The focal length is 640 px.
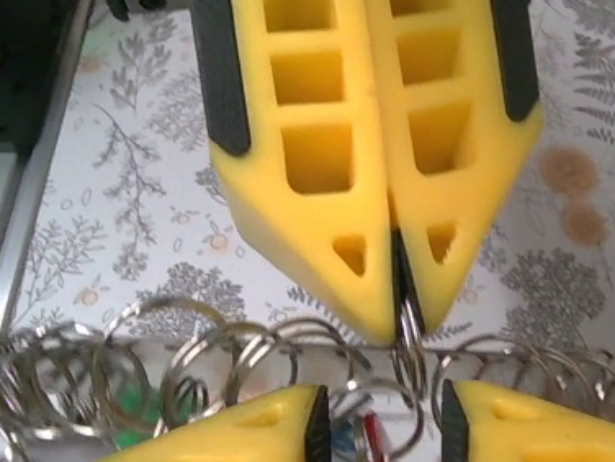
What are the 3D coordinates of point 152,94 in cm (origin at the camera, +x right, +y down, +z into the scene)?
(-10.0, -9.0, 42.5)

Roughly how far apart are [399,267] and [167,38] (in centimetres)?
39.7

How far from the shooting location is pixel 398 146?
0.094 metres

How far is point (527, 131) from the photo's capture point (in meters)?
0.095

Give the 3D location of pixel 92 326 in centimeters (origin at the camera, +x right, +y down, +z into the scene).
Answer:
(-10.8, 4.8, 34.4)

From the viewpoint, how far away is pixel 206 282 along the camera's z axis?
0.357 meters

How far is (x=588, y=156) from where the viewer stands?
0.404 metres

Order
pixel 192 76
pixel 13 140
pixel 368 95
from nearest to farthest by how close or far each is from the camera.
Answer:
pixel 368 95, pixel 13 140, pixel 192 76

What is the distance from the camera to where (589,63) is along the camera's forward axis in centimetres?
44.9

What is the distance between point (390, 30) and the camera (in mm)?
94

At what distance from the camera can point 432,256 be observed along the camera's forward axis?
3.73 inches

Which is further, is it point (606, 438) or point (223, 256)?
point (223, 256)

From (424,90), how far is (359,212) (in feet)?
0.068

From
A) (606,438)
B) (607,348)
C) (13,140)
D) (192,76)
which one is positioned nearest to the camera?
(606,438)

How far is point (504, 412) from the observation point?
0.080 m

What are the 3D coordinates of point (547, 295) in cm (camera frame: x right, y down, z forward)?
(13.6, 3.7, 35.3)

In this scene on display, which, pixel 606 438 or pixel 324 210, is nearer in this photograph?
pixel 606 438

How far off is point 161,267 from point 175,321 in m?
0.033

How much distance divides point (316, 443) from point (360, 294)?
2.3 cm

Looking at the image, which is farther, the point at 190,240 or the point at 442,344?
the point at 190,240

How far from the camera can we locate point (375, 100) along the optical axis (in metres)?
0.093

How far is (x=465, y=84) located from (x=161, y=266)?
29.0cm

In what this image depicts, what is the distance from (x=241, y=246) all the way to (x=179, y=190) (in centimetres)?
5.4
